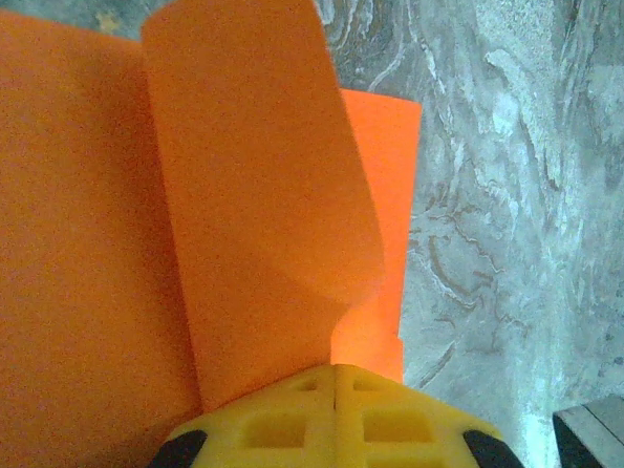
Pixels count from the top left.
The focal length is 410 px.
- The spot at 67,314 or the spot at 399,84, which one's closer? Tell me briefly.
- The closer one is the spot at 67,314.
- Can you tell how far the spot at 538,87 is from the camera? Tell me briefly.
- Estimated at 16.5 cm.
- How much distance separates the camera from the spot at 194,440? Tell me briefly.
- Close to 6.2 cm.
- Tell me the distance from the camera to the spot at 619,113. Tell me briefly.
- Estimated at 30.0 cm.
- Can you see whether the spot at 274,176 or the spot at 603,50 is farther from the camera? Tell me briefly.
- I think the spot at 603,50.
